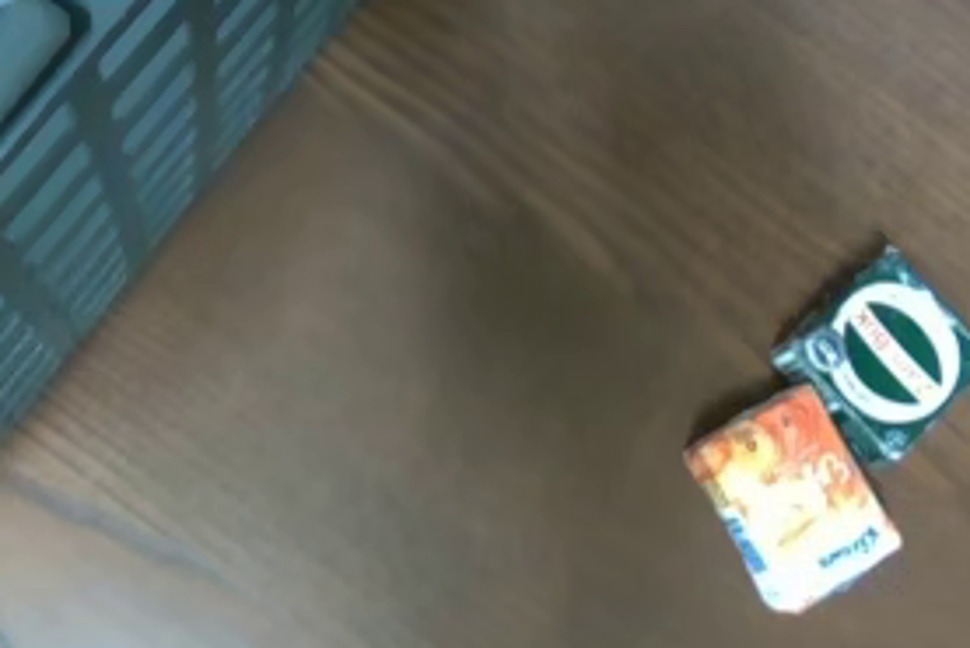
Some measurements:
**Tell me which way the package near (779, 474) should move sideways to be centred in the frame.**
left

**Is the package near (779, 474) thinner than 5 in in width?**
yes

